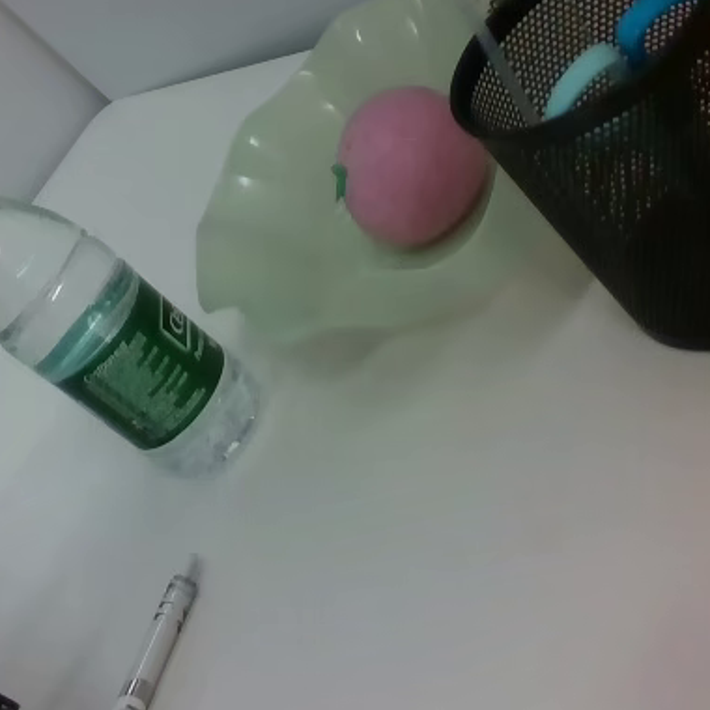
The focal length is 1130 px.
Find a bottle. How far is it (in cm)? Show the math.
Pixel: (68, 309)
Edges: (31, 366), (113, 255)
Apparent size = sqrt((113 - 31)^2 + (366 - 255)^2) = 138 px
Real size ≈ 5.6 cm
Distance = focal length * real size / apparent size = 1130 * 5.6 / 138 = 45.9 cm
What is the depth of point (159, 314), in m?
0.467
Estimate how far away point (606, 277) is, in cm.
34.6
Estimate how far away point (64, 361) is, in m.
0.454
